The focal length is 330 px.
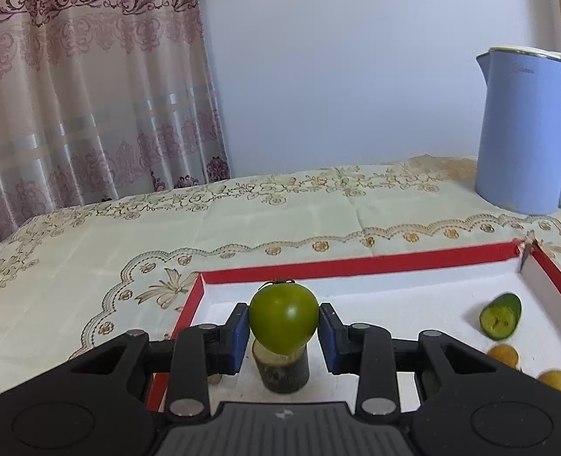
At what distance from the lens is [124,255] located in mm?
394

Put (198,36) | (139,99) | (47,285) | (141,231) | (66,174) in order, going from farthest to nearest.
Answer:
(198,36) > (139,99) > (66,174) > (141,231) > (47,285)

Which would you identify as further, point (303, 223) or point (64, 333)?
point (303, 223)

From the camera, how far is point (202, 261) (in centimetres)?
36.0

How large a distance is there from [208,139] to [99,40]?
615 mm

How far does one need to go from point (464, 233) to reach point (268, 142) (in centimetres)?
96.3

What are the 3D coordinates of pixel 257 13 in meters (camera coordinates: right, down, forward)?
(-0.083, -0.754, 0.974)

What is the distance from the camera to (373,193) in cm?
46.9

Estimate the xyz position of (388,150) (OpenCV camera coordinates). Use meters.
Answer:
(0.368, -0.265, 1.052)

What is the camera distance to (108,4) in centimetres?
71.2

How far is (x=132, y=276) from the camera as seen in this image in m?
0.350

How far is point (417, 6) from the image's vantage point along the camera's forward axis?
76.2 centimetres

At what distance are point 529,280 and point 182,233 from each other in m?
0.411

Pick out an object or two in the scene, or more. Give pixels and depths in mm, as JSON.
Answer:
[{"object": "red tray", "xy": [356, 263], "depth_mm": 269}, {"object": "round green fruit", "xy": [283, 317], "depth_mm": 129}]

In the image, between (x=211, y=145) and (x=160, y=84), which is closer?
(x=160, y=84)

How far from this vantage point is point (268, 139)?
3.956 ft

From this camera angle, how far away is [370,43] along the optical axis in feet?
2.928

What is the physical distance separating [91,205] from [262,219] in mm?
391
